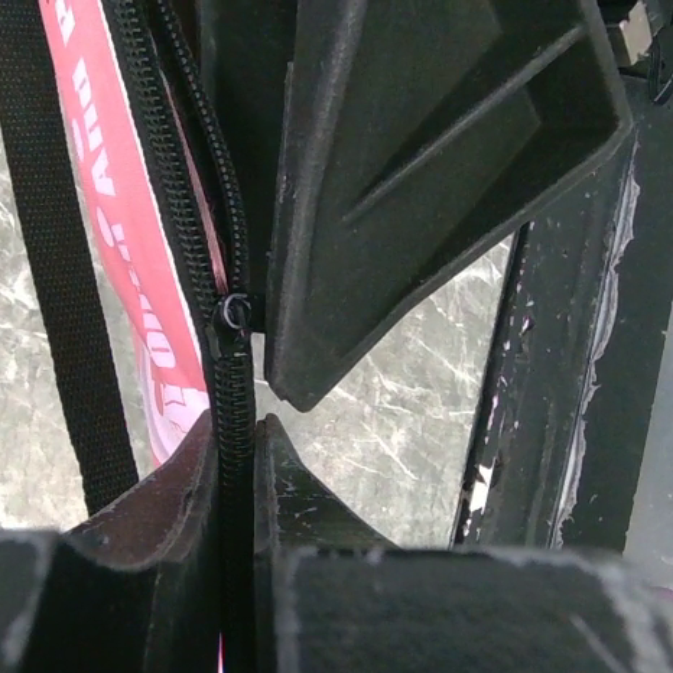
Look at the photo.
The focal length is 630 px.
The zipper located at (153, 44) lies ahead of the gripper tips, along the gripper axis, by 0.04 m.
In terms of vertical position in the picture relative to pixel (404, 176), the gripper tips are further down.
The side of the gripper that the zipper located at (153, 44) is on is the left.
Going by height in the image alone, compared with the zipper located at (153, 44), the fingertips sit lower.
